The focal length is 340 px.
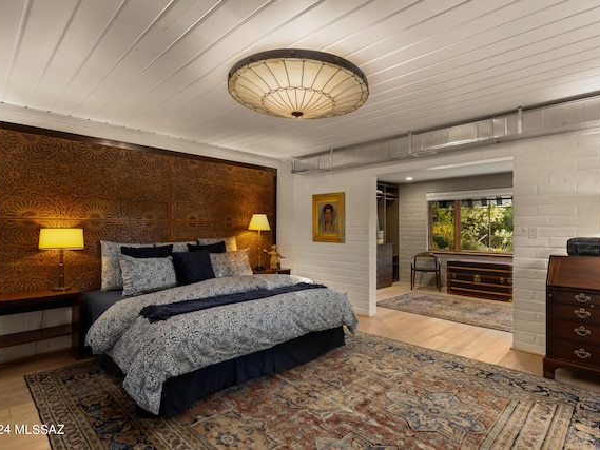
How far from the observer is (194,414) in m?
2.31

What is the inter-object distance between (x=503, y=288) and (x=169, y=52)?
6041mm

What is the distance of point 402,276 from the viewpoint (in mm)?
7685

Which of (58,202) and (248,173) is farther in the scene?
(248,173)

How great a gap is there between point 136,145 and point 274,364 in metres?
3.03

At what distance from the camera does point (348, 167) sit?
15.8 feet

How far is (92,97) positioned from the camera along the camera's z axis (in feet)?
10.1

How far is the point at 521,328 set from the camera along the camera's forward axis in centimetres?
345

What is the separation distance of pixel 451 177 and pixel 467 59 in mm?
4936

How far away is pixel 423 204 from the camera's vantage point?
7350 millimetres

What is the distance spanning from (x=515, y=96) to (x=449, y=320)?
9.69 feet

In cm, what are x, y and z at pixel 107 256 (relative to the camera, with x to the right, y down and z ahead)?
(-204, 33, 361)

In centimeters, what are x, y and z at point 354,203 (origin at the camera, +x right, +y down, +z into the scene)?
(83, -32, 505)

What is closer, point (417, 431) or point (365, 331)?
point (417, 431)

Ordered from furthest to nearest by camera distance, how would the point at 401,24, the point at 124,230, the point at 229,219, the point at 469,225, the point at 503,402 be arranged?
the point at 469,225 > the point at 229,219 > the point at 124,230 > the point at 503,402 > the point at 401,24

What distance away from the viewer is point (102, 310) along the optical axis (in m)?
3.03

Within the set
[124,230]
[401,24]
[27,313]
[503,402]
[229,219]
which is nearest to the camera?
[401,24]

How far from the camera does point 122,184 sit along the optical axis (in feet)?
13.1

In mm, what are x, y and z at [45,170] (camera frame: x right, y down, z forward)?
(-2574, -557, 3478)

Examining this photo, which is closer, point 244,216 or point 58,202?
point 58,202

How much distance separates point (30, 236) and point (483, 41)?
421 centimetres

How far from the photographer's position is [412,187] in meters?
7.50

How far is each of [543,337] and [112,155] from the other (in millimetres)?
5036
